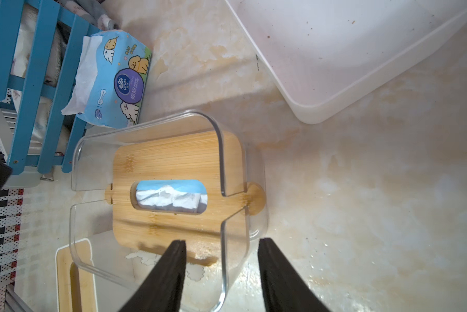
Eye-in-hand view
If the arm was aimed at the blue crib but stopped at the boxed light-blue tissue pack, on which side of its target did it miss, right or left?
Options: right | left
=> right
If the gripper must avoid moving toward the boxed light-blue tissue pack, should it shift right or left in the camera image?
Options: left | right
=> right
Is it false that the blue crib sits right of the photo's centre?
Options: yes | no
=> yes
